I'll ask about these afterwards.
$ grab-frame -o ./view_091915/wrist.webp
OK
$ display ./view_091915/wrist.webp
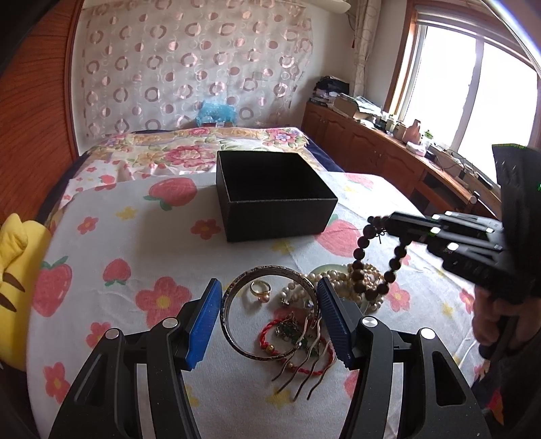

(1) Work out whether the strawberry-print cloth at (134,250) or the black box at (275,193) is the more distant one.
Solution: The black box.
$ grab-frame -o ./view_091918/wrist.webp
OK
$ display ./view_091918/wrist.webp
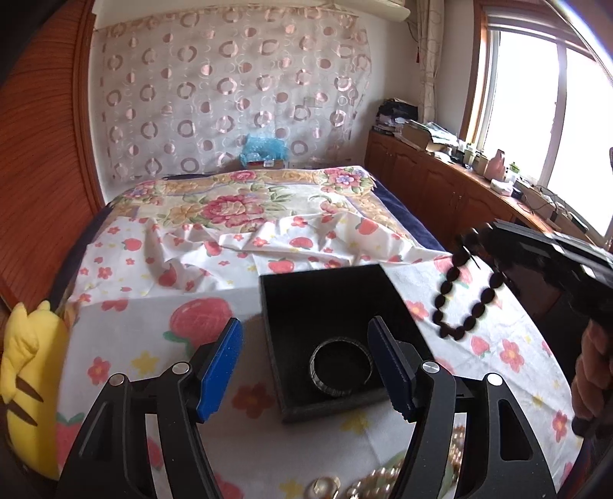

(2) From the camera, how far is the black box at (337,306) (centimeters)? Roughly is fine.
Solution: 26 centimetres.
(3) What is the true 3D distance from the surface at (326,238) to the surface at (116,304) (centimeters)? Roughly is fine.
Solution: 69 centimetres.
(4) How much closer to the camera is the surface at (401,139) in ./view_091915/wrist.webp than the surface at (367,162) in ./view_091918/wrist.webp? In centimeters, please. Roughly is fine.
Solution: 75 centimetres.
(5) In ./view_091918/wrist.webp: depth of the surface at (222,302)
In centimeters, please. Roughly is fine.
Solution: 26 centimetres.
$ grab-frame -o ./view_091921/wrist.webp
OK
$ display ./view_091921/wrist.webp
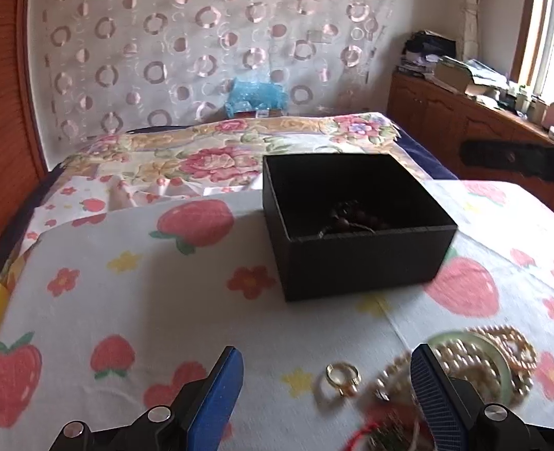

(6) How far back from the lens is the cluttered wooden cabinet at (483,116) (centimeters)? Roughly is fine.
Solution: 133 centimetres.
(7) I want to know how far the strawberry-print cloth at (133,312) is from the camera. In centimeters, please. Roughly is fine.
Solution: 21 centimetres.
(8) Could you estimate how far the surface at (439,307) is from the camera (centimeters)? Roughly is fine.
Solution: 21 centimetres.
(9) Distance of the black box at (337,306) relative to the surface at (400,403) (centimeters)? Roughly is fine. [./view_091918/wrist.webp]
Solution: 19 centimetres.
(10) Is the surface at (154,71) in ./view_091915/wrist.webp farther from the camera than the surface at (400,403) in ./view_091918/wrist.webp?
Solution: Yes.
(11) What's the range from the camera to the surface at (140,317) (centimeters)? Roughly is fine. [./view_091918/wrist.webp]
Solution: 22 centimetres.
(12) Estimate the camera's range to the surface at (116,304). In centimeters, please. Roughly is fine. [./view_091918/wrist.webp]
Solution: 23 centimetres.
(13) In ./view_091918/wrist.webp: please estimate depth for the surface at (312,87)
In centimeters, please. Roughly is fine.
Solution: 155 centimetres.
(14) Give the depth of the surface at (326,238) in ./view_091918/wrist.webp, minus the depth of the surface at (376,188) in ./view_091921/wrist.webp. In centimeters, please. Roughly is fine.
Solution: 51 centimetres.
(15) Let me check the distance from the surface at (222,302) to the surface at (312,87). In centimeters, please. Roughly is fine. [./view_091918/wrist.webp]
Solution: 196 centimetres.
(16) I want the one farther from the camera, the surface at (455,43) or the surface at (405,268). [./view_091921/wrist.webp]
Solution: The surface at (455,43).
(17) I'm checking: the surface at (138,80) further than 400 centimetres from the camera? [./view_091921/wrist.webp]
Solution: No.
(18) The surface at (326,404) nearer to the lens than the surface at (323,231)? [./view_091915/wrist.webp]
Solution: Yes.
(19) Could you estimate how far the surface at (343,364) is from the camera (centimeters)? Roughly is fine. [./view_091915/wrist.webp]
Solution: 15 centimetres.
